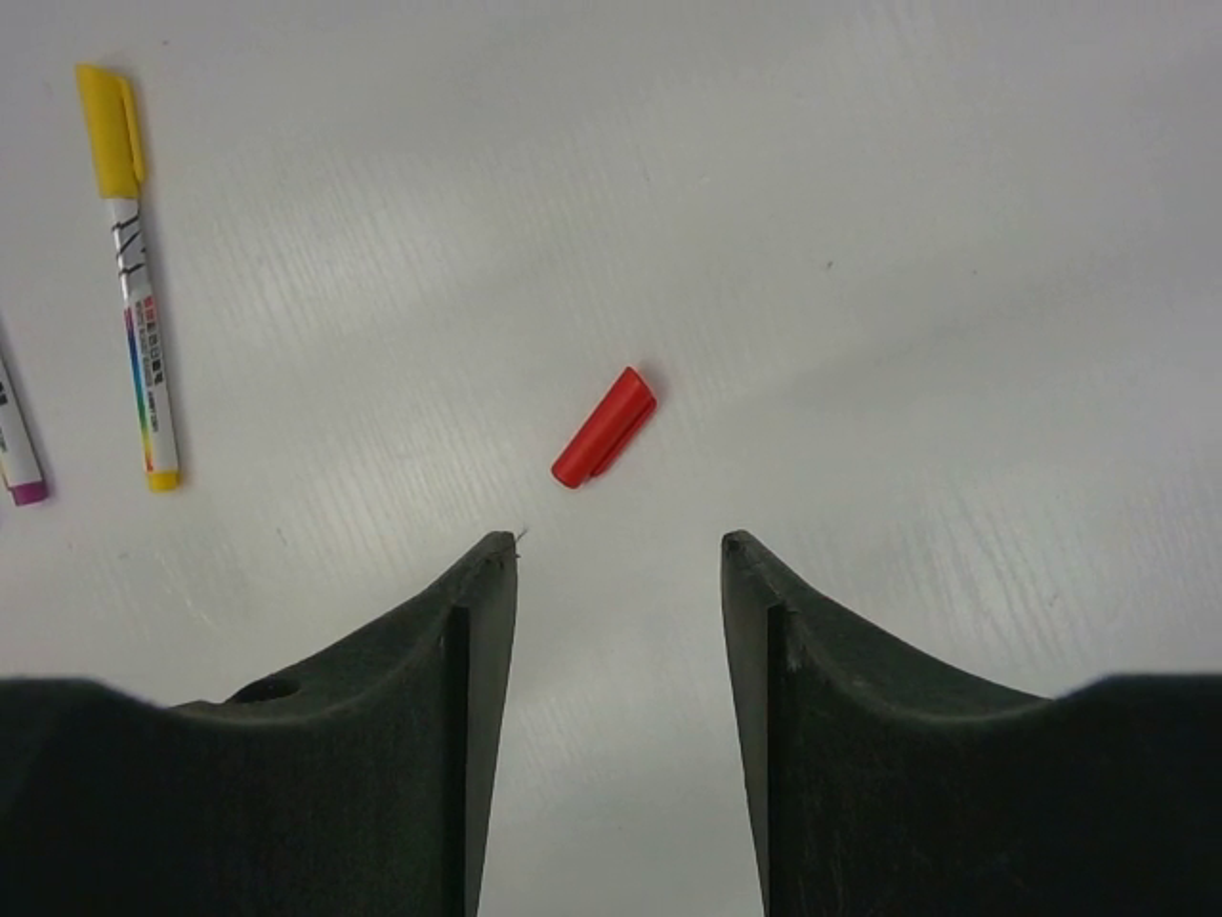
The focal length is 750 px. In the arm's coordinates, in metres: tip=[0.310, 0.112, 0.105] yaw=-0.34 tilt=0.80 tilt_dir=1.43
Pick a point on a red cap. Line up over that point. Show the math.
Red cap: pixel (631, 402)
Going straight down, the gripper lands at: (676, 487)
Offset right in the image ≈ -0.013 m
Offset up in the image ≈ 0.027 m
Image right, in the arm's axes = (cos(yaw), sin(yaw)) = (cos(-0.34), sin(-0.34)) = (0.943, -0.333)
Image up, in the arm's axes = (-sin(yaw), cos(yaw)) = (0.333, 0.943)
Move = offset right × image right + offset up × image up = -0.013 × (0.943, -0.333) + 0.027 × (0.333, 0.943) = (-0.003, 0.030) m
Goal = tip + move = (0.310, 0.112) + (-0.003, 0.030) = (0.307, 0.142) m
Length of the move = √((-0.003)² + 0.030²) = 0.030 m
Lined up before the move (within 0.02 m)? 0.030 ≥ 0.02, so no
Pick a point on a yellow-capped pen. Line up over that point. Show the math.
Yellow-capped pen: pixel (107, 100)
Going straight down, the gripper lands at: (676, 487)
Offset right in the image ≈ -0.185 m
Offset up in the image ≈ 0.125 m
Image right, in the arm's axes = (cos(yaw), sin(yaw)) = (cos(-0.34), sin(-0.34)) = (0.943, -0.333)
Image up, in the arm's axes = (-sin(yaw), cos(yaw)) = (0.333, 0.943)
Move = offset right × image right + offset up × image up = -0.185 × (0.943, -0.333) + 0.125 × (0.333, 0.943) = (-0.133, 0.179) m
Goal = tip + move = (0.310, 0.112) + (-0.133, 0.179) = (0.177, 0.291) m
Length of the move = √((-0.133)² + 0.179²) = 0.223 m
Lined up before the move (within 0.02 m)? 0.223 ≥ 0.02, so no
